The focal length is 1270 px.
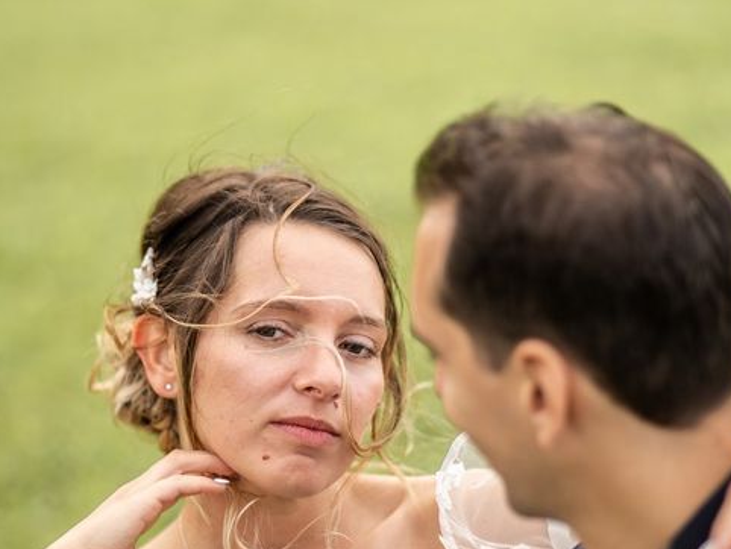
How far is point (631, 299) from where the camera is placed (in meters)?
2.03

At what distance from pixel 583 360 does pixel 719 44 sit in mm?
13728

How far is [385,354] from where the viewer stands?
372cm

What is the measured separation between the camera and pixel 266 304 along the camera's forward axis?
3391 millimetres

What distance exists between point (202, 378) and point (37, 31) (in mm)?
15298

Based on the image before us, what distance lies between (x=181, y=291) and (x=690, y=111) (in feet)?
31.8

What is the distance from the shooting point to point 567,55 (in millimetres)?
14933

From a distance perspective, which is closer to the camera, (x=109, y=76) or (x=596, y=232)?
(x=596, y=232)

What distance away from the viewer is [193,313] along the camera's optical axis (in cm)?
358

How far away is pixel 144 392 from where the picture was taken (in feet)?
13.1

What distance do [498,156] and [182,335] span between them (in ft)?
5.54

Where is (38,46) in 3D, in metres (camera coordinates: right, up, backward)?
(-4.33, 3.03, -17.04)

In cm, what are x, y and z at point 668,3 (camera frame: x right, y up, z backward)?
(411, 368, -1716)

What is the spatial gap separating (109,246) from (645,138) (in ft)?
29.3

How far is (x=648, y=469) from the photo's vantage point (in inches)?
84.7

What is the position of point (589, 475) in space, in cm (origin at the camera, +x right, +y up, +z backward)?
(39, -35, -217)

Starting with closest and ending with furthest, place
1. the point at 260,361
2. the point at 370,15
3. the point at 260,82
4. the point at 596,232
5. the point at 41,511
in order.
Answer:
the point at 596,232
the point at 260,361
the point at 41,511
the point at 260,82
the point at 370,15

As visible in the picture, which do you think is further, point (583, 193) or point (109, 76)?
point (109, 76)

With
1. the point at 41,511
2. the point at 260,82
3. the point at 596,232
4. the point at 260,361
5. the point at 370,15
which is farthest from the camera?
the point at 370,15

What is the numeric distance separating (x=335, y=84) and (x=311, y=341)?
11569 mm

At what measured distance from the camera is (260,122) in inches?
529

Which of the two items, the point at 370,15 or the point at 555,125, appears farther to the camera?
the point at 370,15

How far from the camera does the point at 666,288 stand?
2.03 metres
